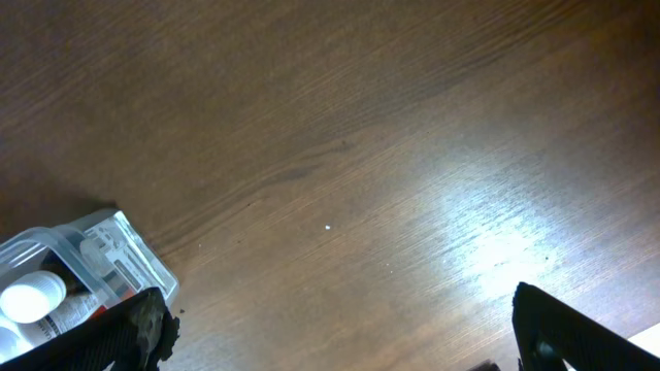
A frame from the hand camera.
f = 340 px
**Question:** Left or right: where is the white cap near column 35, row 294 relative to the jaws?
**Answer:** left

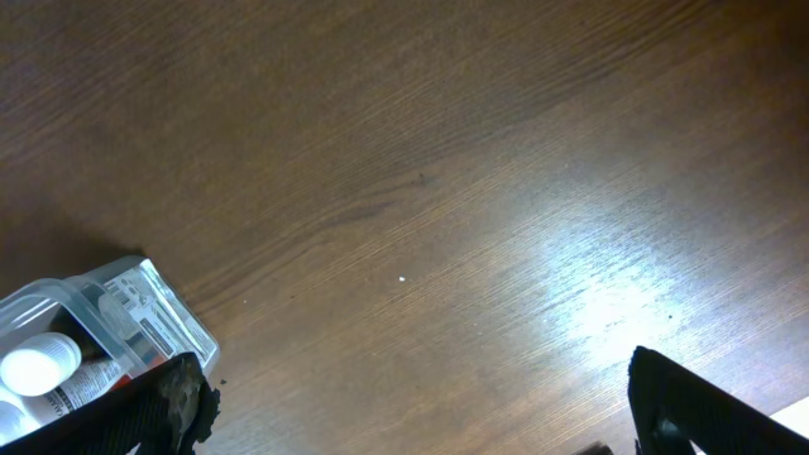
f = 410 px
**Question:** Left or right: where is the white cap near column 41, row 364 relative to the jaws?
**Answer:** left

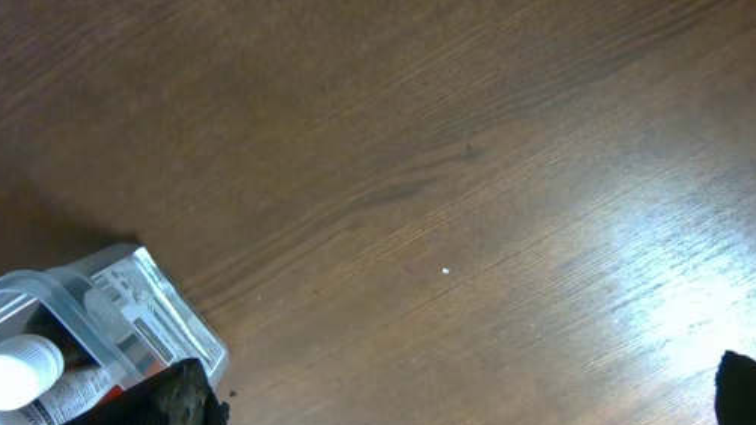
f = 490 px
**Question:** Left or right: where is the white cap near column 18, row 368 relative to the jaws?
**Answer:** left

